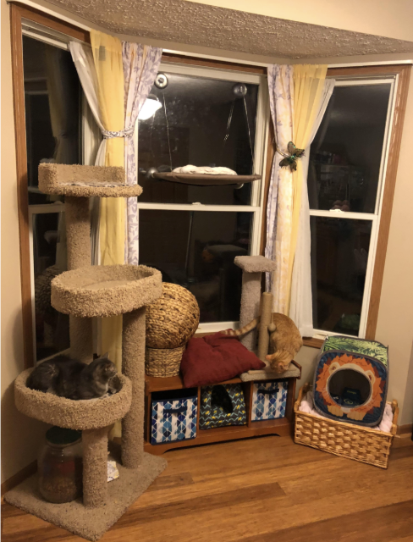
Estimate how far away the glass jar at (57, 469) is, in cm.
200.0
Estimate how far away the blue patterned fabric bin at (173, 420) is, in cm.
243.2
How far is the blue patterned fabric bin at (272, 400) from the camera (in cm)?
263.5
